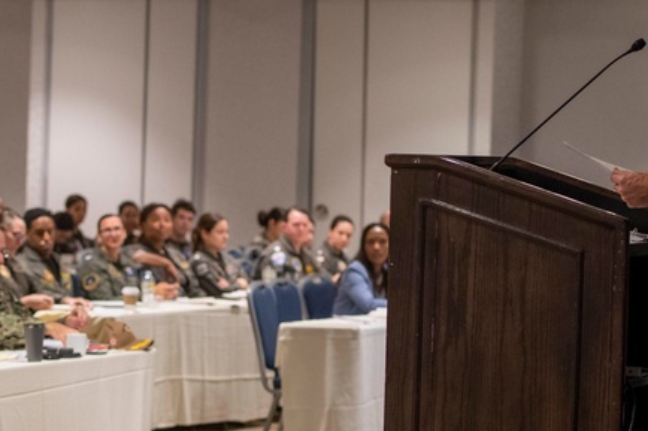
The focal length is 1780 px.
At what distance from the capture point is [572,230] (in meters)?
3.71

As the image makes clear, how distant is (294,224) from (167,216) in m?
0.90

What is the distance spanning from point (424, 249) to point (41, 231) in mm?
6421

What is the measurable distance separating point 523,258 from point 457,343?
232 mm

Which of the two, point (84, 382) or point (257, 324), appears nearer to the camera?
point (84, 382)

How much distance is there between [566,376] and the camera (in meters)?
3.71

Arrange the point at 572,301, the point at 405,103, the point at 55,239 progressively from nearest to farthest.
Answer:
the point at 572,301 < the point at 55,239 < the point at 405,103

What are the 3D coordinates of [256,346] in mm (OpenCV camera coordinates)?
(-370, 715, 9681)

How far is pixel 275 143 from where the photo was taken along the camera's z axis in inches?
557

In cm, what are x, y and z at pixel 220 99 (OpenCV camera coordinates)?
(-83, -93, 1424)

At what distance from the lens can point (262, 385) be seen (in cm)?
1019

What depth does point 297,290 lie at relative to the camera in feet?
31.6

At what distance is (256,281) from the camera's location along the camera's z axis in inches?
457

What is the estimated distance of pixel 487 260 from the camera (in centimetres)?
379

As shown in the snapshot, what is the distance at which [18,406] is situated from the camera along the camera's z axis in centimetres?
636

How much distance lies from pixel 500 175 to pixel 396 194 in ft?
0.83

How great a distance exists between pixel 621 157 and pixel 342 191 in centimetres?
221

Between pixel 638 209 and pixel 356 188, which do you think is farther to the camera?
pixel 356 188

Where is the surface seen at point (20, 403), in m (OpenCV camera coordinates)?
(-1.09, 0.68, 6.36)

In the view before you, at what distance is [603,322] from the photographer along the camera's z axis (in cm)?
368

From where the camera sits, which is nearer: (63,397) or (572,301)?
(572,301)

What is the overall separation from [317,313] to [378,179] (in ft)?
13.2

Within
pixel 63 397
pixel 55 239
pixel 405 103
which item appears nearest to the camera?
pixel 63 397
